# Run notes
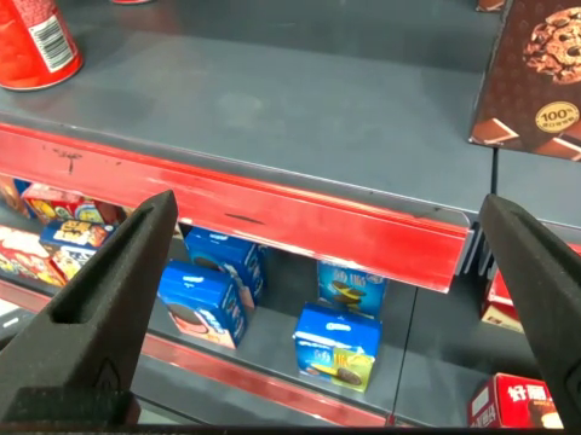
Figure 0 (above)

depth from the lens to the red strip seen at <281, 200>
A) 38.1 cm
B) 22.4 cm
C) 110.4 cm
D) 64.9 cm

B

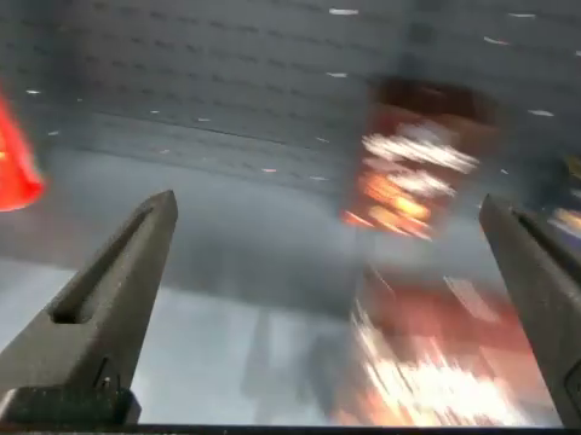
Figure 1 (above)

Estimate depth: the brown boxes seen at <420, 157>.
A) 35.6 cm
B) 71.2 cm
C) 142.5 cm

A

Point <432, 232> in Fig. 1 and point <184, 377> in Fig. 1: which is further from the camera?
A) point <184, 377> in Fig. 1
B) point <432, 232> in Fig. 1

B

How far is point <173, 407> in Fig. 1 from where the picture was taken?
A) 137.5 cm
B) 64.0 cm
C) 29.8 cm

C

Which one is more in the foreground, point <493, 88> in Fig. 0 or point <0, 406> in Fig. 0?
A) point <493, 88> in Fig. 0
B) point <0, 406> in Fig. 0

B

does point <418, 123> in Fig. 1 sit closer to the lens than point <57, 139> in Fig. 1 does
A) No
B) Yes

B

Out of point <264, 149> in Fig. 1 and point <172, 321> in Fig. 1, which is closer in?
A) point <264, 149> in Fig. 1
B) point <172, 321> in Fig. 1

B

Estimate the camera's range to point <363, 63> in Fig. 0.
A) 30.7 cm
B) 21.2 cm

A

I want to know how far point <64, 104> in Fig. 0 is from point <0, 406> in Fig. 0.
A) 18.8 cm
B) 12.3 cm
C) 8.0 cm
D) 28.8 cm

D

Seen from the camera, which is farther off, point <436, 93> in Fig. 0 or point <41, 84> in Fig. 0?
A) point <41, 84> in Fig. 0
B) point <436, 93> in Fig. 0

A

